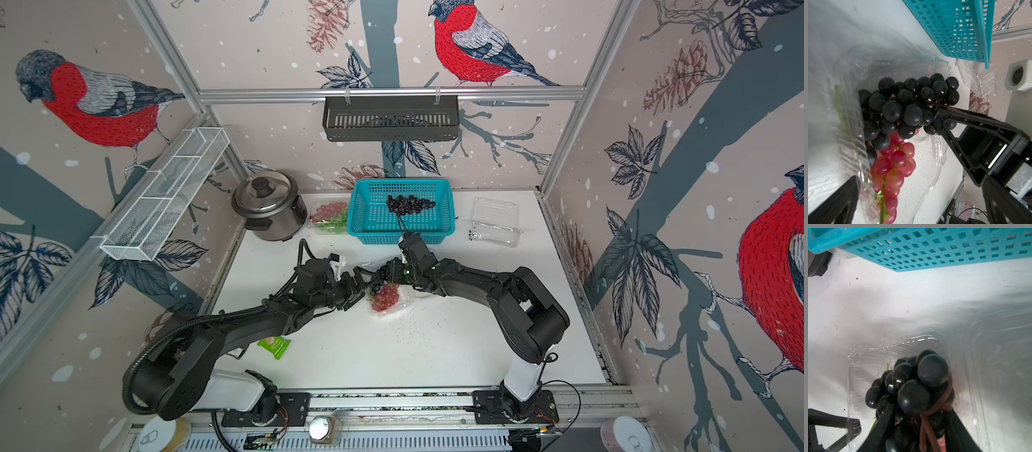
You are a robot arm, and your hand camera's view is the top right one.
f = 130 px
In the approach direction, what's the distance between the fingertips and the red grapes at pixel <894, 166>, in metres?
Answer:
0.040
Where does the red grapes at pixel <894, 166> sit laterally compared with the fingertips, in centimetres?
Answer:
left: 2.9
